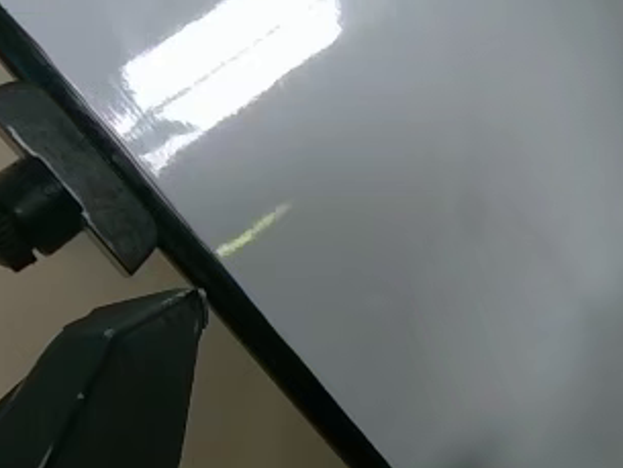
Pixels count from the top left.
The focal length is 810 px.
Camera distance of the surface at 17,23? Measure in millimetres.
Around 119 millimetres
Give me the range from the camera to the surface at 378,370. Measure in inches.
Around 5.0 inches
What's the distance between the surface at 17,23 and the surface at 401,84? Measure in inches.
Around 2.3 inches
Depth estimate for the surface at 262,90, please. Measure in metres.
Around 0.128 metres
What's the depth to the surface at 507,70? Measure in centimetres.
Around 14.1 centimetres
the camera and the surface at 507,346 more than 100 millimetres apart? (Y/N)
Y
